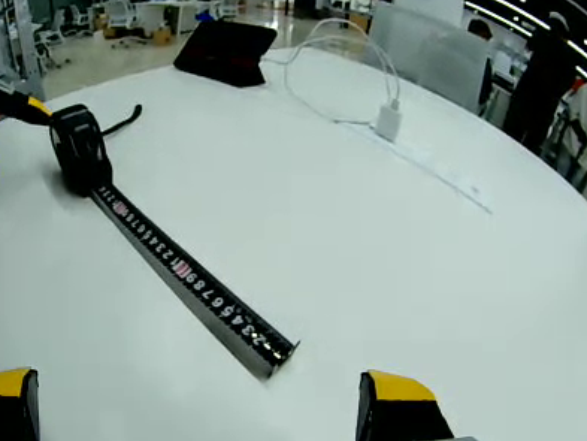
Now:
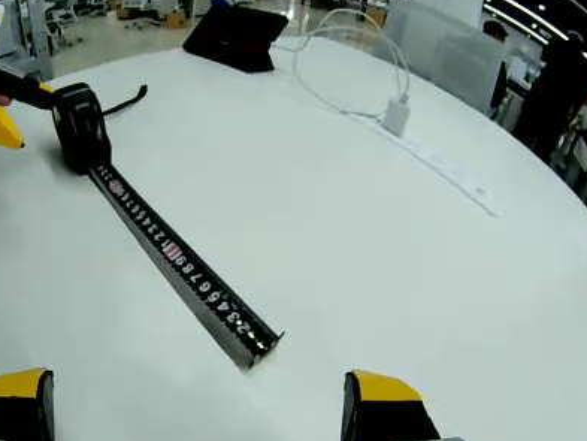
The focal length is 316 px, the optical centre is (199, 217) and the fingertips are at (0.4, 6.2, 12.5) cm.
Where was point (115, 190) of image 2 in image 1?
[119, 211]
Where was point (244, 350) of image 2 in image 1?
[261, 361]
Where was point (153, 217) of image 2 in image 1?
[160, 236]
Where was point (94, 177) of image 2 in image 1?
[97, 198]
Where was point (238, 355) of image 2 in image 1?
[255, 366]
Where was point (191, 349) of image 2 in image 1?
[204, 360]
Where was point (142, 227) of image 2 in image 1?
[149, 247]
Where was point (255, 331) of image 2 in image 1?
[271, 341]
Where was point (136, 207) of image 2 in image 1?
[142, 226]
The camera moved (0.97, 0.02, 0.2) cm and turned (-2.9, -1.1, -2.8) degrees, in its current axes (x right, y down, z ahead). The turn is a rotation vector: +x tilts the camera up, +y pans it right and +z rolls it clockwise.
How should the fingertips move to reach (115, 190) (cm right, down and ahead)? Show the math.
Same point in image 1: (119, 211)
Lens distortion: small
With the camera's turn undone = (119, 211) rotated by (2.9, 1.1, 2.8) degrees = (126, 191)
Parallax in x = 126 - 115 = 11 px
Pixels from centre = 126 - 199 = -73 px
Depth = (focal length * move right - pixels from centre * move ahead) / parallax = (316 * 0.97 - (-73) * 0.2) / 11 = (306.52 - (-14.6)) / 11 = 321.12 / 11 = 29.2 cm
Right of the camera ≈ -8.0 cm
Down from the camera ≈ -2.6 cm
From the fingertips = (right, down, depth) - fingertips = (-8.0, -2.6, 29.2) - (0.4, 6.2, 12.5) = (-8.4, -8.8, 16.7) cm
Between the fingers? no
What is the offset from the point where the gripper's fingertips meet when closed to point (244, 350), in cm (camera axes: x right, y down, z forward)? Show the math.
Same point in image 1: (261, 361)
Lens distortion: too large to triangulate
Estimated depth ≈ 17.9 cm
Right of the camera ≈ 2.7 cm
Down from the camera ≈ 8.0 cm
From the fingertips = (right, down, depth) - fingertips = (2.7, 8.0, 17.9) - (0.4, 6.2, 12.5) = (2.3, 1.8, 5.4) cm
Between the fingers? no
